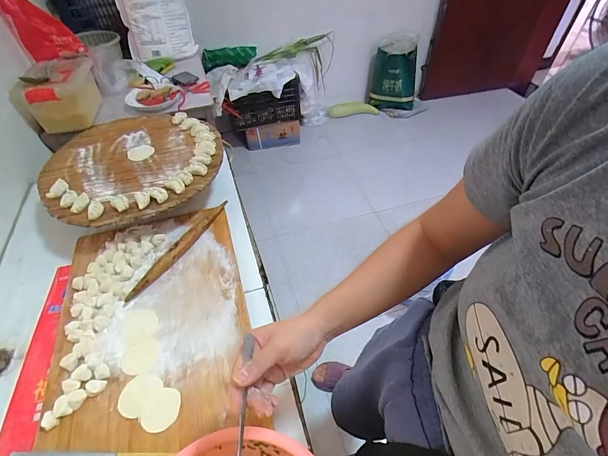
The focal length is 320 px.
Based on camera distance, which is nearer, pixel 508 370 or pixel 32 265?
pixel 508 370

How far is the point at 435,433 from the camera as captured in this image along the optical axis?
0.352 metres

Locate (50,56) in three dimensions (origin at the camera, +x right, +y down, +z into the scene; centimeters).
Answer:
(-102.8, -69.5, 128.3)

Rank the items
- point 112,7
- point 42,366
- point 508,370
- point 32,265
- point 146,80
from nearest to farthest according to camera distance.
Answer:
point 508,370
point 42,366
point 32,265
point 146,80
point 112,7

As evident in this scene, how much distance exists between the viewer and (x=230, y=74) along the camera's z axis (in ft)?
6.889

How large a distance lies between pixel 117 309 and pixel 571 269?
749 millimetres

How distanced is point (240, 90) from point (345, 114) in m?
0.934

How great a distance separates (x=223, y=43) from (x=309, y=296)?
1781mm

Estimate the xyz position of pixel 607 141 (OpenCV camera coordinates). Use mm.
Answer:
(184, -52, 192)

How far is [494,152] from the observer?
0.288 meters

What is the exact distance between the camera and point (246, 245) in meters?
0.817

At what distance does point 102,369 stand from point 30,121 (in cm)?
101.0

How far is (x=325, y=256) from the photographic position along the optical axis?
1.697 meters

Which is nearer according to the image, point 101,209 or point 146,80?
point 101,209

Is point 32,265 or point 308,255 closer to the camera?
point 32,265

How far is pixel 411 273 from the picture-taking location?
1.343ft

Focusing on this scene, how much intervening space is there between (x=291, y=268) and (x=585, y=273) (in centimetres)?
147.3

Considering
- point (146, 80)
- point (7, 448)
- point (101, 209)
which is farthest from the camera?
point (146, 80)

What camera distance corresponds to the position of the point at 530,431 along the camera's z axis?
21.1 cm

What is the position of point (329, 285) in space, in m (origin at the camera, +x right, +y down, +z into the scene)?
(0.135, 0.304, 1.661)

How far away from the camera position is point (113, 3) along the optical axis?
5.857 feet

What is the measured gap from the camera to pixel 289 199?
76.61 inches

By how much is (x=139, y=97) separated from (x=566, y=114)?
1.459 metres
